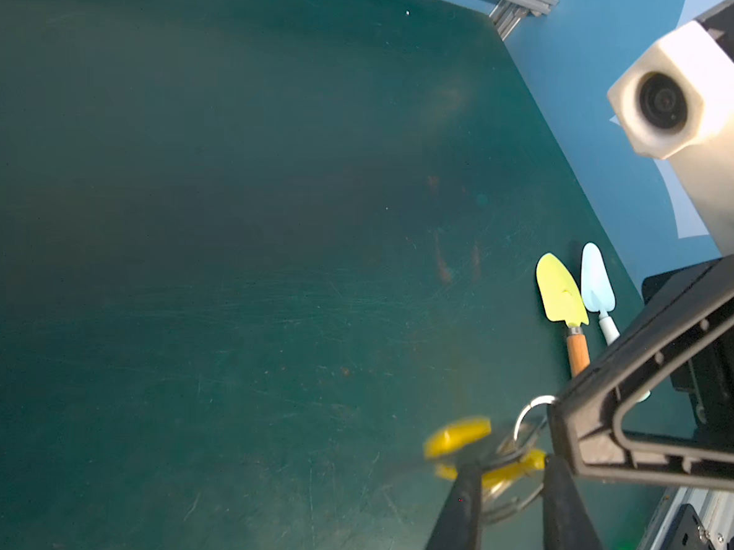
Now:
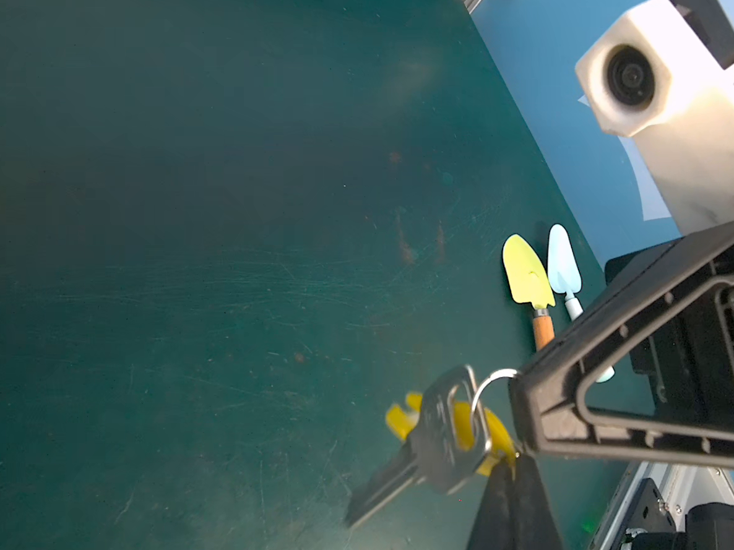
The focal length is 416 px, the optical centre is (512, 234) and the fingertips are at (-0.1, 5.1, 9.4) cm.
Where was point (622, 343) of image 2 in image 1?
[658, 369]
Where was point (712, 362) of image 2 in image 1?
out of view
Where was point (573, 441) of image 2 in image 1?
[610, 466]
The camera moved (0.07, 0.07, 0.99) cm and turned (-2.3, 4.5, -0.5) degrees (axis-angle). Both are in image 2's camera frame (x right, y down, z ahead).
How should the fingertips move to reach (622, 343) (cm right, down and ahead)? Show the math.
Match in image 1: (658, 369)
Lens distortion: small
Corrected for the turn = (658, 369) rotated by (2.3, -4.5, 0.5) degrees = (620, 349)
Parallax in y = 349 - 343 = 6 px, too small to triangulate
Depth ≈ 10.8 cm
Right of the camera ≈ 2.8 cm
Down from the camera ≈ 2.6 cm
Offset = (right, down, depth) - fingertips = (2.8, 2.6, 10.8) - (-0.1, 5.1, 9.4) = (2.9, -2.5, 1.4) cm
Would the fingertips close on that exact spot? no
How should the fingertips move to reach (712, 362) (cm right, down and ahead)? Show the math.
Match in image 1: out of view, so can't triangulate
Depth ≈ 12.0 cm
Right of the camera ≈ 5.8 cm
Down from the camera ≈ 3.4 cm
Offset = (right, down, depth) - fingertips = (5.8, 3.4, 12.0) - (-0.1, 5.1, 9.4) = (5.9, -1.7, 2.6) cm
Would the fingertips close on that exact spot? no
